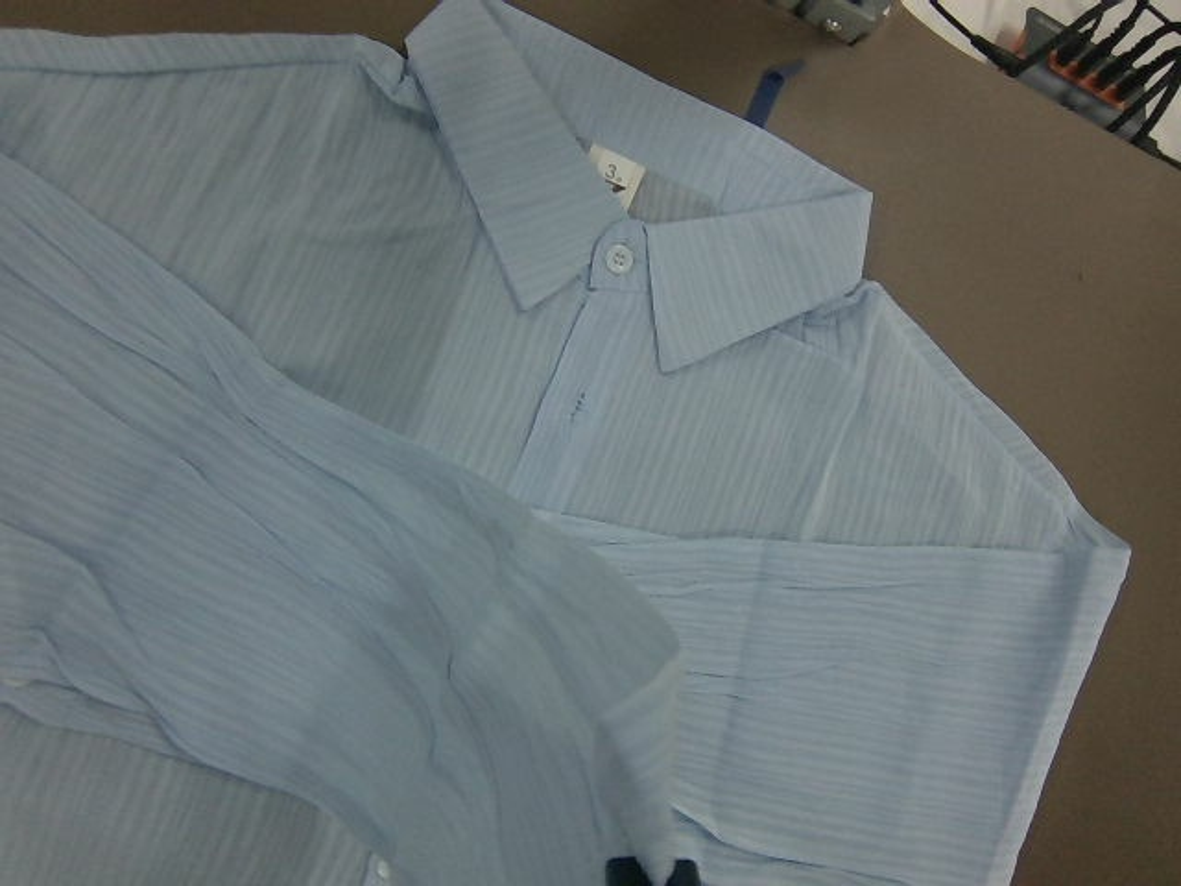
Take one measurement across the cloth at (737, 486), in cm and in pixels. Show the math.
True size ≈ 45.3 cm
Edges: (306, 37), (1036, 798)
Size in the image = √((1036 − 306)² + (798 − 37)²) = 1055 px
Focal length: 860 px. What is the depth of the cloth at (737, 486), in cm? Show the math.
Depth = focal length × true size ÷ size in the image = 860 × 45.3 ÷ 1055 = 36.9 cm
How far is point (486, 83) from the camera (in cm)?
35.4
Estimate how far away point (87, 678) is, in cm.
30.7
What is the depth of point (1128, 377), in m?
0.426
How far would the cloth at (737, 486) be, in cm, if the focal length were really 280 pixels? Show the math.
Depth = focal length × true size ÷ size in the image = 280 × 45.3 ÷ 1055 = 12.0 cm
